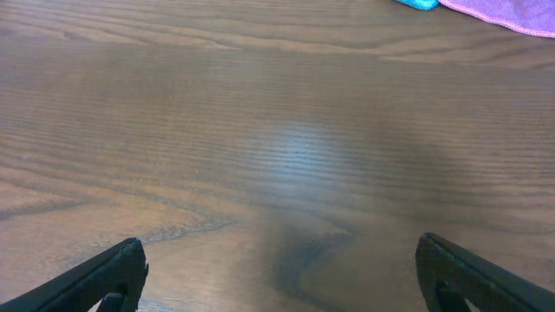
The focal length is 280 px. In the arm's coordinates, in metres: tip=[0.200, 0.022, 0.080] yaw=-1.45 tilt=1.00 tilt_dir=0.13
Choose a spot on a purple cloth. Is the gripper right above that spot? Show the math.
Purple cloth: at (525, 16)
Going straight down, the gripper lands at: (278, 293)
Error right in the image ≈ 0.258 m
Error up in the image ≈ 0.260 m
Image right, in the arm's axes = (cos(yaw), sin(yaw)) = (cos(-1.45), sin(-1.45)) = (0.121, -0.993)
Image up, in the arm's axes = (-sin(yaw), cos(yaw)) = (0.993, 0.121)
Move = error right × image right + error up × image up = 0.258 × (0.121, -0.993) + 0.260 × (0.993, 0.121) = (0.289, -0.225) m
Goal = tip + move = (0.200, 0.022) + (0.289, -0.225) = (0.489, -0.203) m
Distance to move = √(0.289² + (-0.225)²) = 0.366 m
Lined up (within 0.02 m)? 0.366 ≥ 0.02, so no
